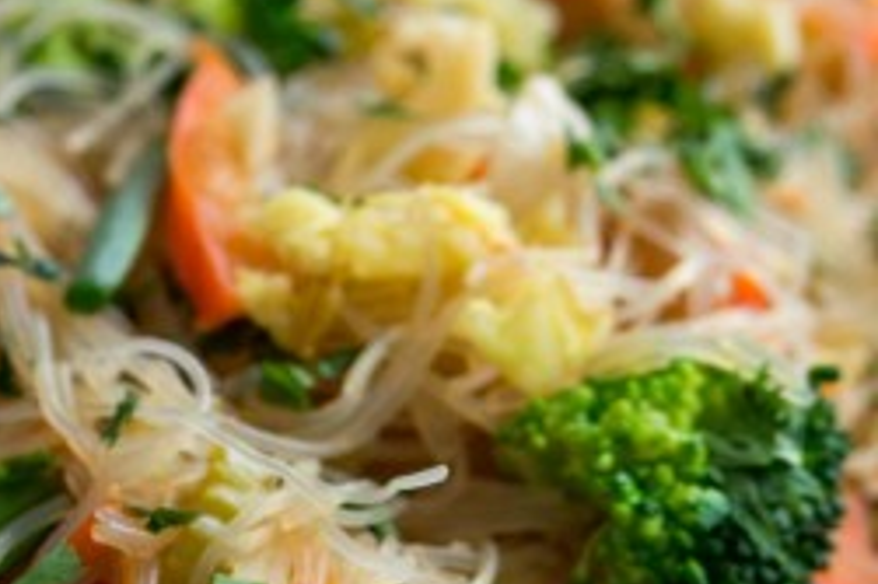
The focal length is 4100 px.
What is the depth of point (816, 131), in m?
0.424
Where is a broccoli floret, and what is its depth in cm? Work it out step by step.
Position in the image: (690, 491)
Opposite edges: (508, 421), (830, 547)
Apparent size = √((830 - 508)² + (547 - 421)²) = 346 px
True size ≈ 3.1 cm
Distance from the camera = focal length × true size / apparent size = 4100 × 3.1 / 346 = 36.7 cm
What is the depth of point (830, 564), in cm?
37.5
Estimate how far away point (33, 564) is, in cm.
36.6
